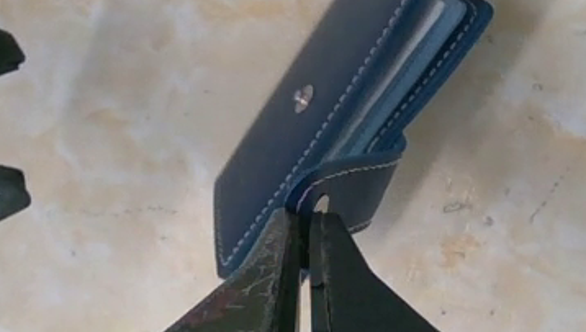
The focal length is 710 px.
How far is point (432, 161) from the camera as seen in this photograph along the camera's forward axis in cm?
24.1

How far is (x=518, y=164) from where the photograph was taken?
22.9 cm

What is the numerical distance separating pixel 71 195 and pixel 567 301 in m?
0.206

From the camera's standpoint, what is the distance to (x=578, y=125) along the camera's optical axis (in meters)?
0.220

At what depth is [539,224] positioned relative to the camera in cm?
22.8

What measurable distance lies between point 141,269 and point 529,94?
0.171 metres

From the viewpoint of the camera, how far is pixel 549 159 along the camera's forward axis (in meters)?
0.225

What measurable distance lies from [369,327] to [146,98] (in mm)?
222

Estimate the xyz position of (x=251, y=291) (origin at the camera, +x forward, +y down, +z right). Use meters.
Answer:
(0.099, 0.017, -0.006)

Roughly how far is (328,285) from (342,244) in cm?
2.0

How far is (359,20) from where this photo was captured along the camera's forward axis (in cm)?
19.2

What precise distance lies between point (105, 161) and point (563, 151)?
0.604 ft

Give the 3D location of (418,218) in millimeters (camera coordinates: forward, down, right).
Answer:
(246, 18, 44)

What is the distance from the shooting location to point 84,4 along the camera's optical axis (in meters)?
0.301

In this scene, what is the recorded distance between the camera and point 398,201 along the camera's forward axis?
0.248 m

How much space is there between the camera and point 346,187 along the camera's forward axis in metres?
0.161

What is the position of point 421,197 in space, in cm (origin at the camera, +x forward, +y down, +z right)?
(24.4, 1.1, 4.5)
